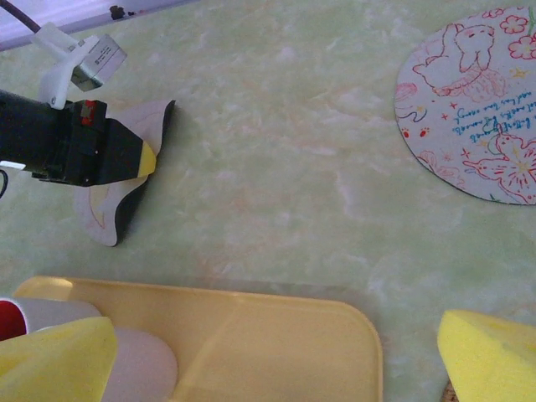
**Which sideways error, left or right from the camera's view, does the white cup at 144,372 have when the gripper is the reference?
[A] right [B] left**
B

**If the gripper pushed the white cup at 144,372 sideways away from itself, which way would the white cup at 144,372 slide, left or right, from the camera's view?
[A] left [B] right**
A

